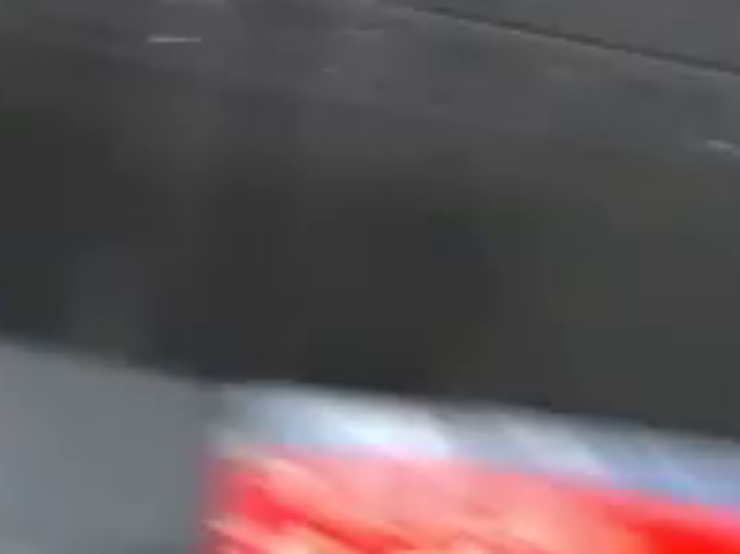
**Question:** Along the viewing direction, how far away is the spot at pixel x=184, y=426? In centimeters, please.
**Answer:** Approximately 40.5 cm.

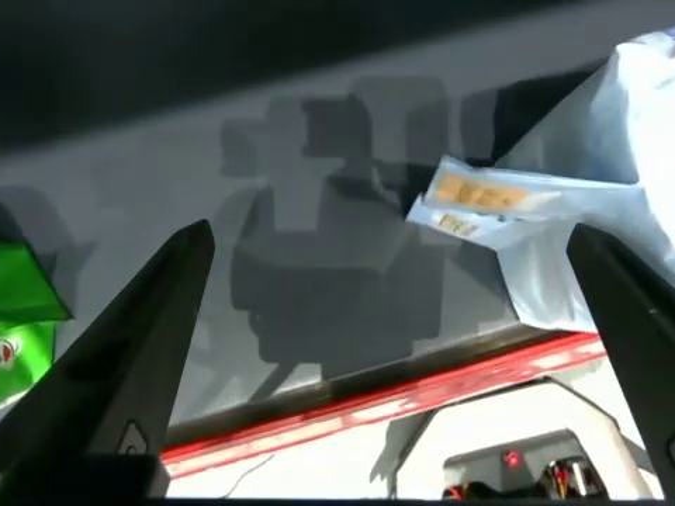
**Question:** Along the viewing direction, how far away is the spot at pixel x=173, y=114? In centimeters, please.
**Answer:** Approximately 22.9 cm.

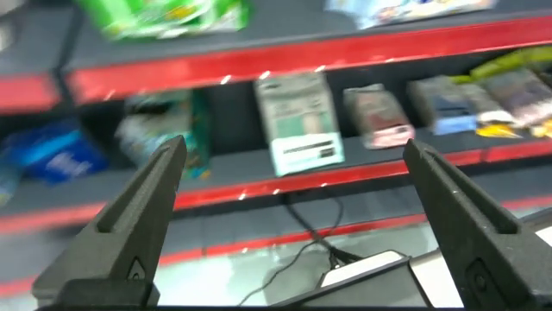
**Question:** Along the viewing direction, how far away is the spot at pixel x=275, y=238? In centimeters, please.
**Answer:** Approximately 107.8 cm.

